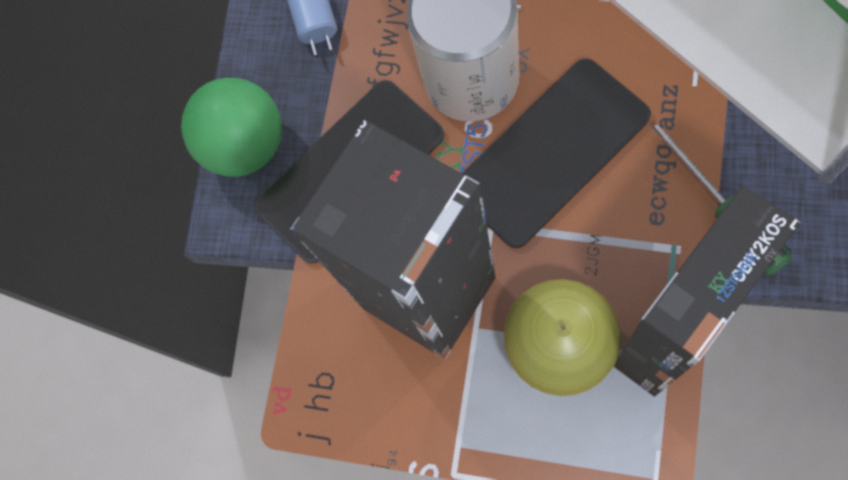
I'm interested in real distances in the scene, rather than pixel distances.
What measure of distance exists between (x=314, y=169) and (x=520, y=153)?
15.7 centimetres

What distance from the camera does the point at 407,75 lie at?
2.375ft

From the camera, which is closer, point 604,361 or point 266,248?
point 604,361

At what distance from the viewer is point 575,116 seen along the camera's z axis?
69.0 centimetres

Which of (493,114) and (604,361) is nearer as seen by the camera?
(604,361)

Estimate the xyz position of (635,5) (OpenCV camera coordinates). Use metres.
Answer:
(0.163, -0.181, 0.710)

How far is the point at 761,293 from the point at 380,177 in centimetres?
32.1

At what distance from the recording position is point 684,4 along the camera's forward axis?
0.706 meters

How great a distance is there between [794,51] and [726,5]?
0.062m

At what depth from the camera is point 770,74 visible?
68.3 cm

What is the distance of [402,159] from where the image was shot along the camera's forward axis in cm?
47.5

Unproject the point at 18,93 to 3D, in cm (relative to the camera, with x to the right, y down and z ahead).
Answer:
(-39.6, -14.3, 89.8)

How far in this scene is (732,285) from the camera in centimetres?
47.2

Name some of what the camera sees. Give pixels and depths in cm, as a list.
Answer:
- phone (555, 150): 68.5 cm
- box (402, 237): 46.4 cm

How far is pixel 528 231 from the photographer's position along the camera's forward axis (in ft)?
2.200

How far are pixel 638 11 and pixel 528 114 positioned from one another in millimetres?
119

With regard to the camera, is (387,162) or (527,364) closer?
(387,162)

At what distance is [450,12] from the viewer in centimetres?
61.1
